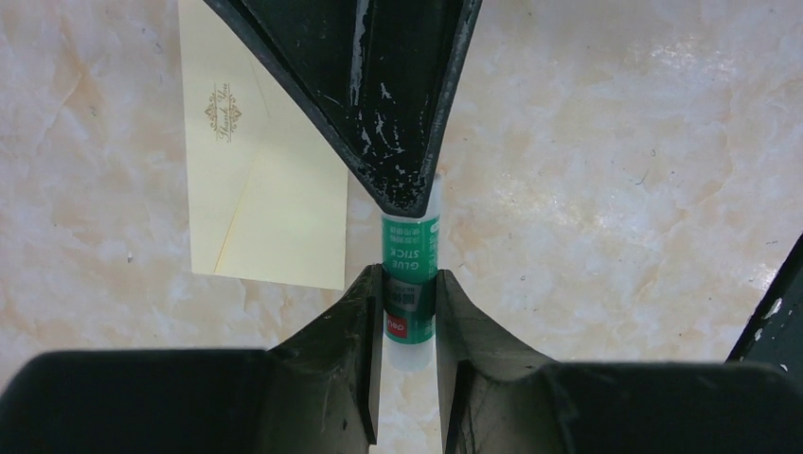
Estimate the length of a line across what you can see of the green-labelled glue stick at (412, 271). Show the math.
Physical size ≈ 1.7 cm
Edge pixels: (385, 270), (436, 273)
Size in pixels = √((436 − 385)² + (273 − 270)²) = 51 px
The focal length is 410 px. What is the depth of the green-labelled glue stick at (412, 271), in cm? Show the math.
Distance from the camera = focal length × physical size ÷ size in pixels = 410 × 1.7 ÷ 51 = 13.7 cm
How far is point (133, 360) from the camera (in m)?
0.033
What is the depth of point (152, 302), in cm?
29.9
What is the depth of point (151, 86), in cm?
26.2
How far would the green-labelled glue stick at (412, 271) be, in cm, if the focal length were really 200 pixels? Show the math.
Distance from the camera = focal length × physical size ÷ size in pixels = 200 × 1.7 ÷ 51 = 6.7 cm
